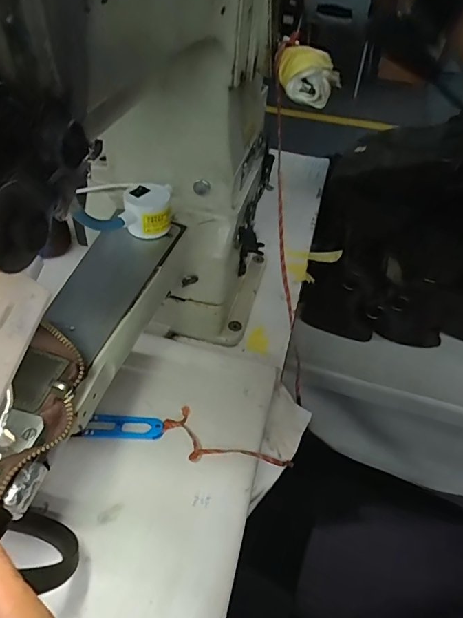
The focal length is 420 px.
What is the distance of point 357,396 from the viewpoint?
728mm

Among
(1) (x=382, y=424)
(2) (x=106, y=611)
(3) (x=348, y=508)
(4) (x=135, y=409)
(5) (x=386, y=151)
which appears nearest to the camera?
(2) (x=106, y=611)

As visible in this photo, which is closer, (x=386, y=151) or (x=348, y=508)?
(x=348, y=508)

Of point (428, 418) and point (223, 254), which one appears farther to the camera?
point (428, 418)

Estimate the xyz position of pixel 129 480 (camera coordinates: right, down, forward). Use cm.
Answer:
(-8.4, 14.1, 34.9)

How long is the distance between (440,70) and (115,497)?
0.468 m

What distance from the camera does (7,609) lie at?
17.6 cm

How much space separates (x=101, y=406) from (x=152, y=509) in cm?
10.7

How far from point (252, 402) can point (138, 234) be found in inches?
7.34

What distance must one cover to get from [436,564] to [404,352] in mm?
412

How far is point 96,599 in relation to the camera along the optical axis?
0.293 m

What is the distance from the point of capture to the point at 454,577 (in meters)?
0.403

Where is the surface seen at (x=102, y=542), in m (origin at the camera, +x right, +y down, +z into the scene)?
(-0.096, 0.175, 0.318)

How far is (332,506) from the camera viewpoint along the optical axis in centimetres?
45.2

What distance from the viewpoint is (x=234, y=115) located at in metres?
0.330

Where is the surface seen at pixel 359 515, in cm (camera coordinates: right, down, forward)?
(13.4, 21.6, 44.3)

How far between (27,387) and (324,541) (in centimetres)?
36.0

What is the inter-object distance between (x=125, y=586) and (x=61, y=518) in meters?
0.071

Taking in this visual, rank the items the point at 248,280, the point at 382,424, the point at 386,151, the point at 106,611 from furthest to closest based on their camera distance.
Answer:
the point at 382,424 > the point at 386,151 > the point at 248,280 > the point at 106,611

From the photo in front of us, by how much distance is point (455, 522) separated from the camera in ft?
1.415

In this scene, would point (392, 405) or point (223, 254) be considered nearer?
point (223, 254)

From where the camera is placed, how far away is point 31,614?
18.0 cm

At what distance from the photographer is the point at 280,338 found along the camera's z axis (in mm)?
483
